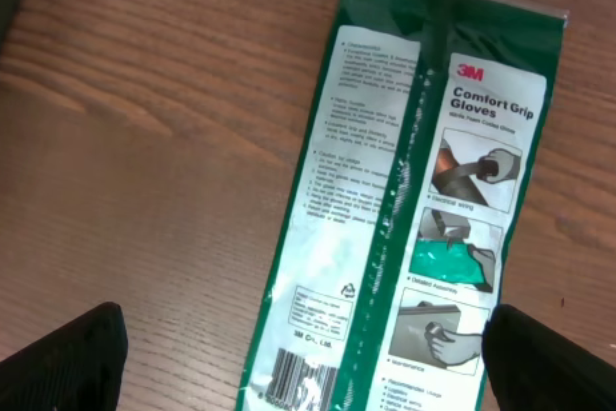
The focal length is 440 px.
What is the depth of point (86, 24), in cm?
28.2
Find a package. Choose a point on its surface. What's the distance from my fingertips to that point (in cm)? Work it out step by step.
Where the fingertips would meet: at (296, 329), depth: about 9.5 cm
Package: at (440, 66), depth: about 25.6 cm
Ahead = object depth - fingertip depth = 25.6 - 9.5 = 16.1 cm
Right of the fingertips: about 8.3 cm
Down from the fingertips: about -9.9 cm
Straight-line distance = sqrt(ahead^2 + right^2 + down^2) = sqrt(16.1^2 + 8.3^2 + (-9.9)^2) = 20.6 cm
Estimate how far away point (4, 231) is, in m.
0.275
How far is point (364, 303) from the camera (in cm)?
24.6
